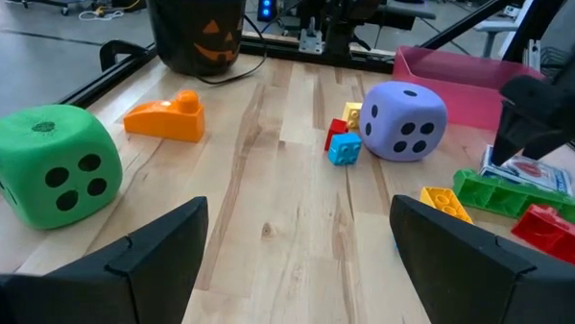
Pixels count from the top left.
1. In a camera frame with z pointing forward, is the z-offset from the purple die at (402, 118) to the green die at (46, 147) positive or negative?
Negative
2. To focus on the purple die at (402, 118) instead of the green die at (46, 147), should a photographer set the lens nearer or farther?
Farther
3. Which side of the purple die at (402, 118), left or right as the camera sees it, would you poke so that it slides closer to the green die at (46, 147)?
Right
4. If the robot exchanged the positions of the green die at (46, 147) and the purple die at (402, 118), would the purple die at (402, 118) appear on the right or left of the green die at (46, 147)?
Left
